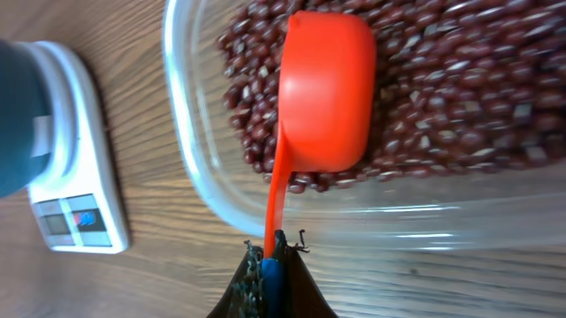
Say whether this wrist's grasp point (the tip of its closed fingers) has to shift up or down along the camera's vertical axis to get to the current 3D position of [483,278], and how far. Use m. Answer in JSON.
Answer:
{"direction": "down", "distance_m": 0.023}

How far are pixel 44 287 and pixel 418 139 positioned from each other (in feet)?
1.724

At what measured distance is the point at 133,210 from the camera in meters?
0.273

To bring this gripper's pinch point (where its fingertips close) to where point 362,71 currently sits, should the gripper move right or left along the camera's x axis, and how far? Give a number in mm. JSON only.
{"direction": "right", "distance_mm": 28}

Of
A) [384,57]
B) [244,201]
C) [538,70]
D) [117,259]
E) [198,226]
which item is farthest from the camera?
[117,259]

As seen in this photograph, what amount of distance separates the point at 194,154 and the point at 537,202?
14.8 cm

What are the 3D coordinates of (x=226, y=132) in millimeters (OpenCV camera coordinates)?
(-38, -18, 205)

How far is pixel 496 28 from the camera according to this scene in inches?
3.77

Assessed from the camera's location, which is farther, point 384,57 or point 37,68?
point 37,68

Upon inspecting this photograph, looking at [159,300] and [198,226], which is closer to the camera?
[198,226]

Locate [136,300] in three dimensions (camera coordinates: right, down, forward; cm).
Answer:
(-14.7, 14.6, 29.0)

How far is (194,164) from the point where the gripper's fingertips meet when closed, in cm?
5.4

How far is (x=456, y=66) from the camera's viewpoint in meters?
0.104

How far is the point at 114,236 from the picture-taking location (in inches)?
10.53

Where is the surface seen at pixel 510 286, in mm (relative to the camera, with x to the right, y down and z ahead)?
(106, 59, 131)

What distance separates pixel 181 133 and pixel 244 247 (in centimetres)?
11.8

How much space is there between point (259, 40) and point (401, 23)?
60 millimetres

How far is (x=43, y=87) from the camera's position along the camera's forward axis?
244 mm

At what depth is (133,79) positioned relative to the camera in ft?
0.822

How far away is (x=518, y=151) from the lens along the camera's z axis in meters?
0.094

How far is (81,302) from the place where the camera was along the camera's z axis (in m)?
0.354

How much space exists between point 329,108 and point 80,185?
0.907 ft

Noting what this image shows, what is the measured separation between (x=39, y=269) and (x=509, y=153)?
553mm

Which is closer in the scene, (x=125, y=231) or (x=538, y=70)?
(x=538, y=70)

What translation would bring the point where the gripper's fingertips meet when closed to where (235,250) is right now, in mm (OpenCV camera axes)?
(-33, 34, 119)

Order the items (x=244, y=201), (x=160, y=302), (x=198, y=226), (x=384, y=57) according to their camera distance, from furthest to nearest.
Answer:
(x=160, y=302), (x=198, y=226), (x=244, y=201), (x=384, y=57)

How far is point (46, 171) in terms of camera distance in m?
0.267
